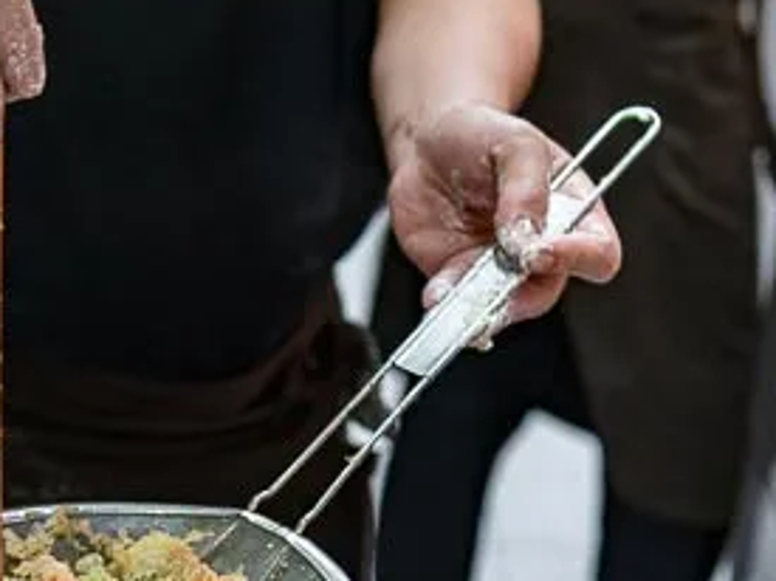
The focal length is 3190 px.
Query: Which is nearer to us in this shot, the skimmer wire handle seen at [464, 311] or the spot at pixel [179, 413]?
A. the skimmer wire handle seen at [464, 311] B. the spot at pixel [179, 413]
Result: A
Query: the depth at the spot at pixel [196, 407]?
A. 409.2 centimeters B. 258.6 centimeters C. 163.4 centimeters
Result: C
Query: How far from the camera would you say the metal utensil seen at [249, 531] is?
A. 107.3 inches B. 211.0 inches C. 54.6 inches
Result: C
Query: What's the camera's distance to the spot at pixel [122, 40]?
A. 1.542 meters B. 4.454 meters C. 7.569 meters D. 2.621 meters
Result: A
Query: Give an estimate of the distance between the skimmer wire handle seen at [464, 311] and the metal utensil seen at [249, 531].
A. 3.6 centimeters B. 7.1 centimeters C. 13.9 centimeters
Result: C
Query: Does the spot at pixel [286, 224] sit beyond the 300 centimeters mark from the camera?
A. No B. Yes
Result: A
